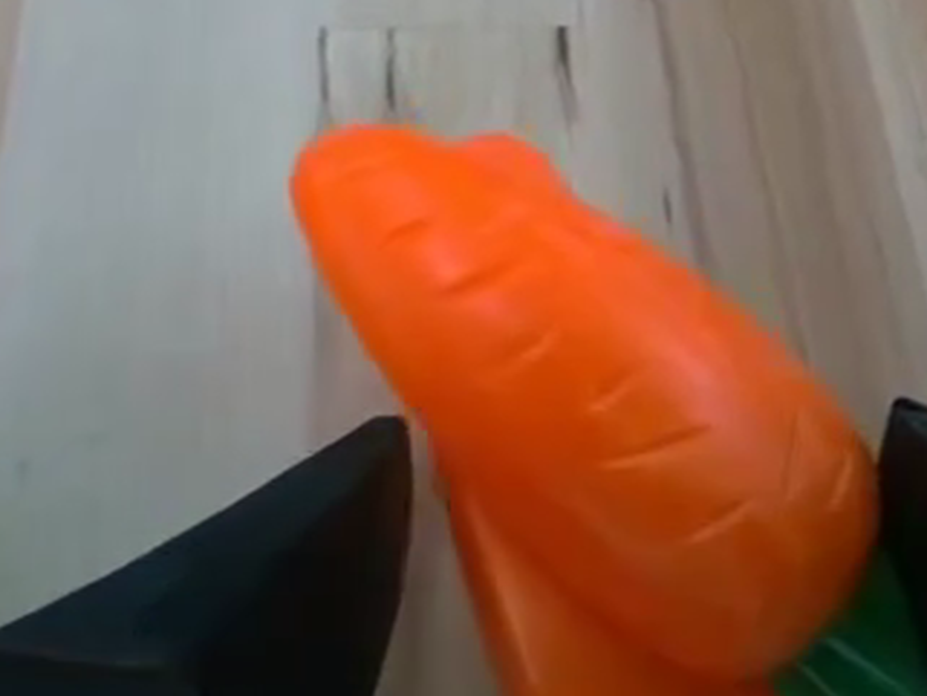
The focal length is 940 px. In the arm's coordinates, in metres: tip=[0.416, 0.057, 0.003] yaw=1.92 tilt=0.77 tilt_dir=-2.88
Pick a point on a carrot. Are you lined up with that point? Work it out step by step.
Carrot: at (602, 454)
Where the gripper would land if it went straight down: (638, 453)
Gap right in the image ≈ -0.007 m
Gap up in the image ≈ -0.006 m
Image right, in the arm's axes = (cos(yaw), sin(yaw)) = (cos(1.92), sin(1.92)) = (-0.342, 0.940)
Image up, in the arm's axes = (-sin(yaw), cos(yaw)) = (-0.940, -0.342)
Move = gap right × image right + gap up × image up = -0.007 × (-0.342, 0.940) + (-0.006) × (-0.940, -0.342) = (0.008, -0.005) m
Target = tip + move = (0.416, 0.057) + (0.008, -0.005) = (0.424, 0.052) m
Distance to move = √(0.008² + (-0.005)²) = 0.009 m
Lined up (within 0.02 m)? 0.009 < 0.02, so yes
